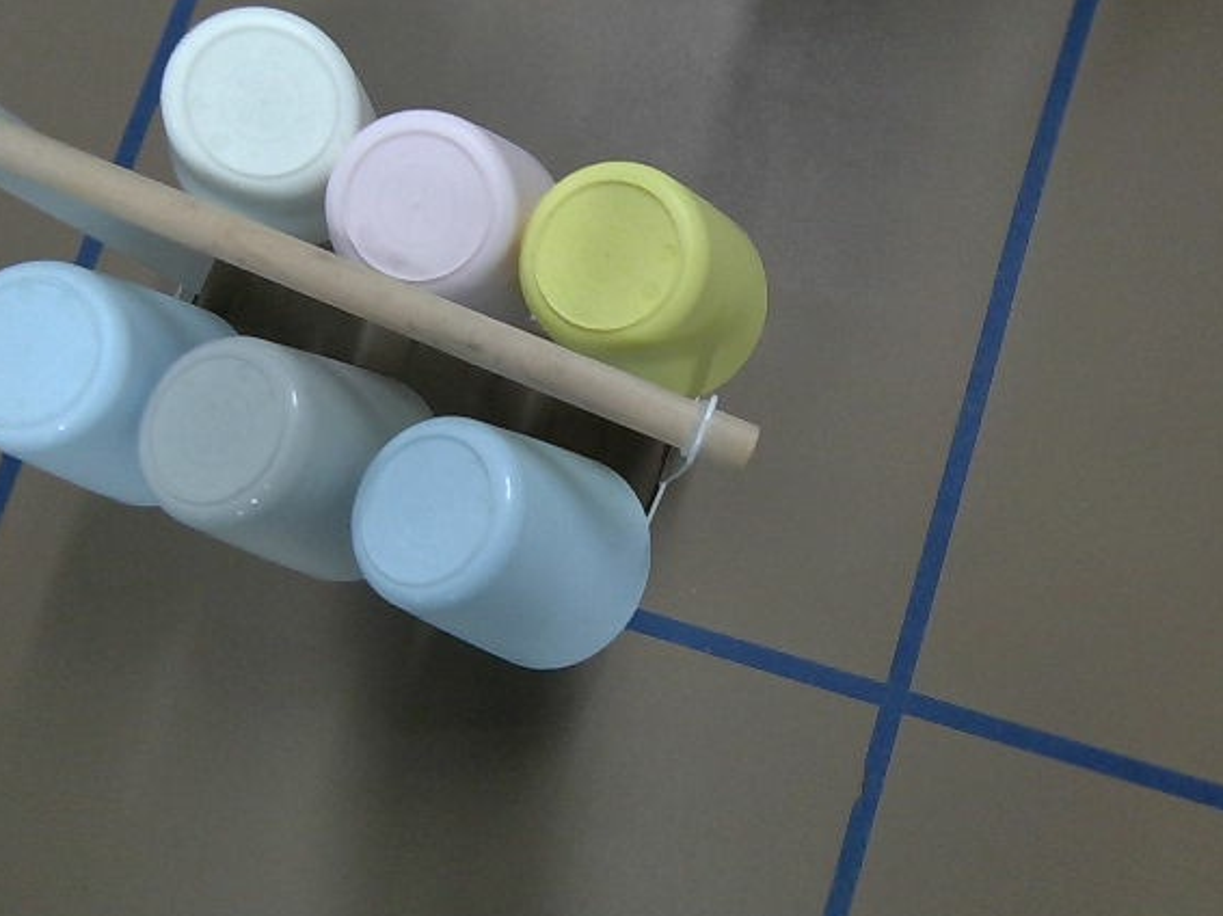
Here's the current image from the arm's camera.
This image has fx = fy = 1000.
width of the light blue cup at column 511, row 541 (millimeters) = 63
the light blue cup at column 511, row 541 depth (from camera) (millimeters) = 274
